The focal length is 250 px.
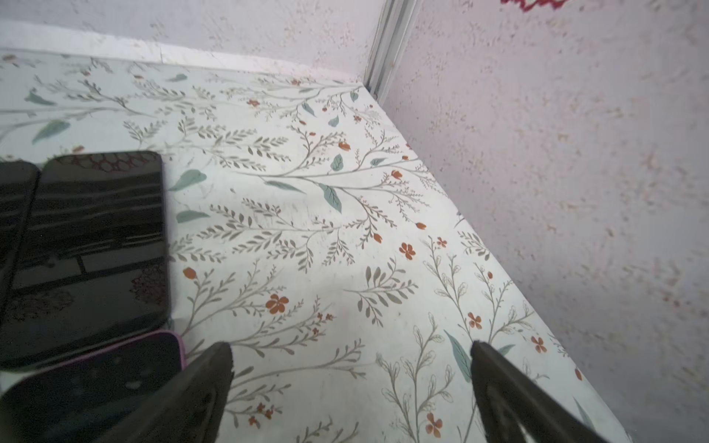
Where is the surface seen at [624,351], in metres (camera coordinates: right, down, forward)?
(0.258, 0.122, 0.235)

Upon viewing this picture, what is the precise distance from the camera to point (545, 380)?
0.654ft

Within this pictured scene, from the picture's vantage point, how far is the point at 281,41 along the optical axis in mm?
394

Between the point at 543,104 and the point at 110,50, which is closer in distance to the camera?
the point at 543,104

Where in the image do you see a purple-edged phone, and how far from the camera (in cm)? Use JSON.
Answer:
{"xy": [91, 378], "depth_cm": 12.3}

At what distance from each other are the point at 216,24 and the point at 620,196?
0.508m

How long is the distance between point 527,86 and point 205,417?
37.0 centimetres

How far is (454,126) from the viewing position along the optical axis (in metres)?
0.364

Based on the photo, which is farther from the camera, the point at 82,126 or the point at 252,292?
the point at 82,126

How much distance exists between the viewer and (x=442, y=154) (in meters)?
0.389

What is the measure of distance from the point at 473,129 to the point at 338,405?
1.101 ft

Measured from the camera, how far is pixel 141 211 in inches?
7.13

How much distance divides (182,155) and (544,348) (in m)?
0.369

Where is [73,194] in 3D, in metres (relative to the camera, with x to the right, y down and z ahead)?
(-0.198, -0.013, 0.175)

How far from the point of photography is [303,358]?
16.2cm

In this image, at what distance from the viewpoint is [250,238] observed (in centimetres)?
20.2

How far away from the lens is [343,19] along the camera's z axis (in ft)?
1.331

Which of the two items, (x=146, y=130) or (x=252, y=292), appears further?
(x=146, y=130)
